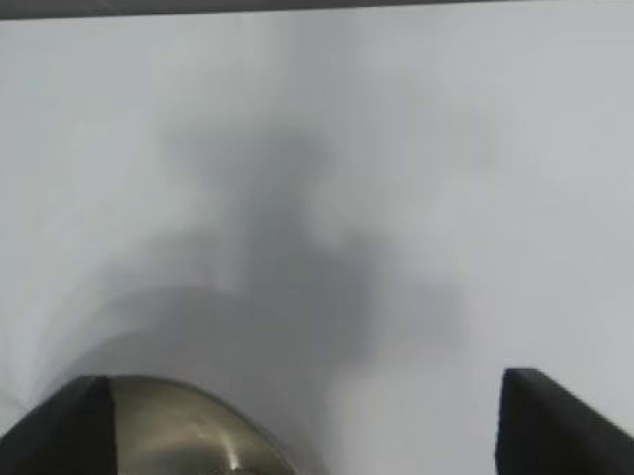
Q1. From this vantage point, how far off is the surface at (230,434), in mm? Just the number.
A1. 369

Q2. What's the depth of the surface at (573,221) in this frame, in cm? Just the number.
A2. 36.4

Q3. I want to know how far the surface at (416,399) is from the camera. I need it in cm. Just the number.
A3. 36.5

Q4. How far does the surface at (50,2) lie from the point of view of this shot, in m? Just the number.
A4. 0.629

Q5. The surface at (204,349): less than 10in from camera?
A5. no

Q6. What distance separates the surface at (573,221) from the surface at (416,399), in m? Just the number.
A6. 0.117

